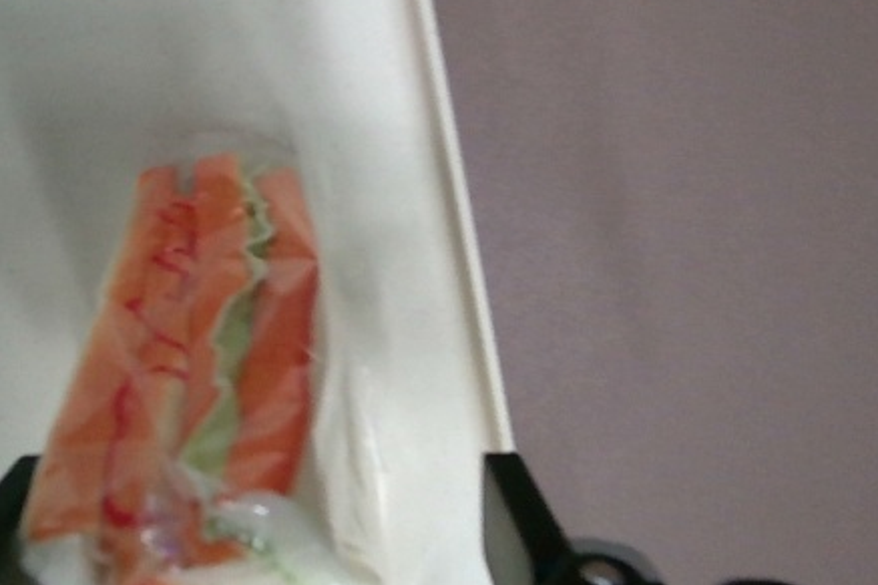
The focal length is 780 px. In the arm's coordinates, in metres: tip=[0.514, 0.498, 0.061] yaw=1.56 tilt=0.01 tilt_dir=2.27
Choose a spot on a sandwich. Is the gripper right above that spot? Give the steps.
Sandwich: pixel (207, 360)
Going straight down, the gripper lands at: (277, 466)
Gap right in the image ≈ -0.011 m
Gap up in the image ≈ 0.026 m
Image right, in the arm's axes = (cos(yaw), sin(yaw)) = (cos(1.56), sin(1.56)) = (0.011, 1.000)
Image up, in the arm's axes = (-sin(yaw), cos(yaw)) = (-1.000, 0.011)
Move = gap right × image right + gap up × image up = -0.011 × (0.011, 1.000) + 0.026 × (-1.000, 0.011) = (-0.026, -0.011) m
Goal = tip + move = (0.514, 0.498) + (-0.026, -0.011) = (0.488, 0.487) m
Length of the move = √((-0.026)² + (-0.011)²) = 0.028 m
Lined up (within 0.02 m)? 0.028 ≥ 0.02, so no
